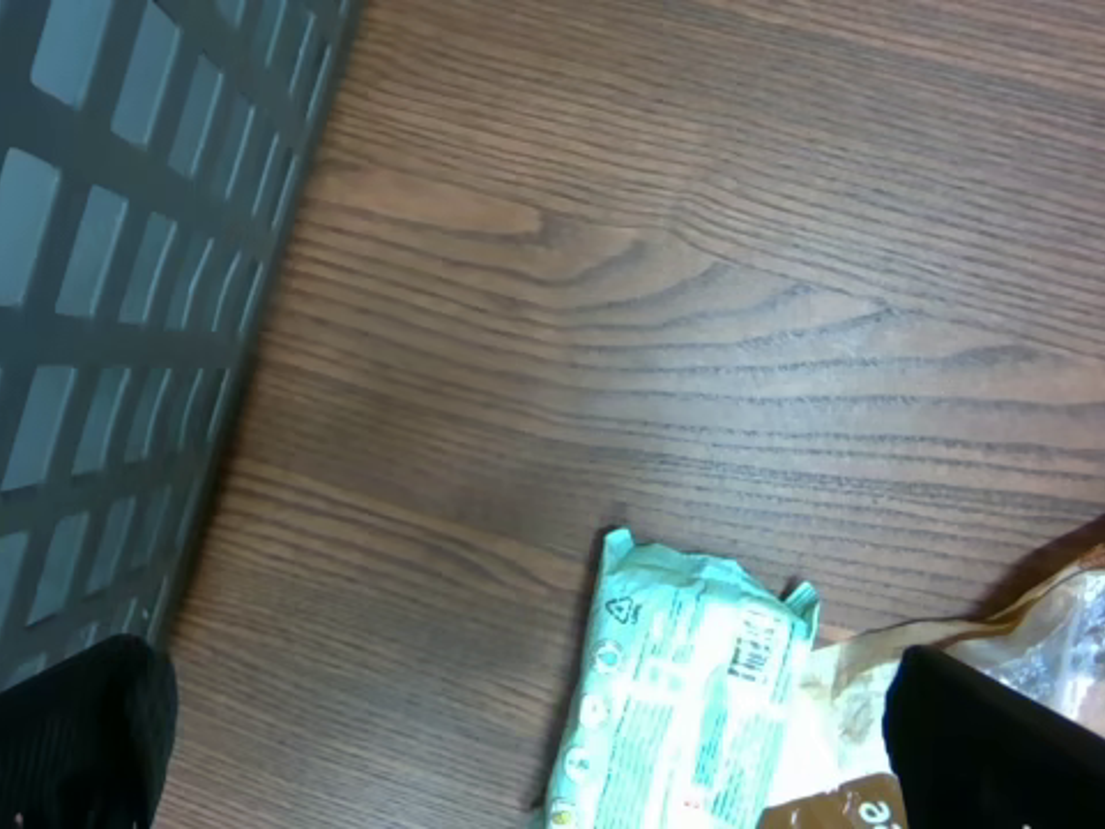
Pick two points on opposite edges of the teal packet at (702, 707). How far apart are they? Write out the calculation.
True span ≈ 7.1 cm
Edges: (580, 677), (783, 728)
Span in pixels = √((783 − 580)² + (728 − 677)²) = 209 px
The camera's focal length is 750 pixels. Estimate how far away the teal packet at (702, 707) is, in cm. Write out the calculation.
Distance from the camera = focal length × true span ÷ span in pixels = 750 × 7.1 ÷ 209 = 25.5 cm
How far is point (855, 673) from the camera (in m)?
0.267
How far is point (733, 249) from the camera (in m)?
0.276
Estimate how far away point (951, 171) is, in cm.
27.0
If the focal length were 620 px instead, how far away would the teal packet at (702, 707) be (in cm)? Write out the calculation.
Distance from the camera = focal length × true span ÷ span in pixels = 620 × 7.1 ÷ 209 = 21.1 cm
